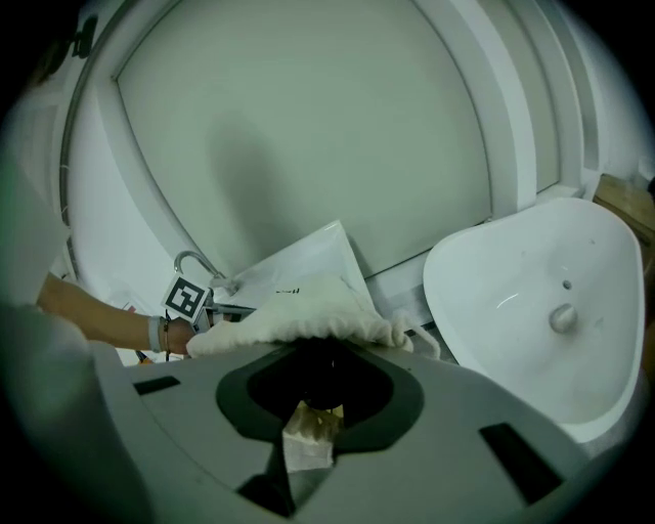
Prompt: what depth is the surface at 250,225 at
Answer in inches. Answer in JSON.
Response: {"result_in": 25.6}

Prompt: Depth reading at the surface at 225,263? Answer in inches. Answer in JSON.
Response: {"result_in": 29.5}

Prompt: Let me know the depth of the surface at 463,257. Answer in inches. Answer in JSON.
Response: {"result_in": 17.8}

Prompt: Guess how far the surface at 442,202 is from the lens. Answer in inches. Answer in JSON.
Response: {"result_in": 23.0}

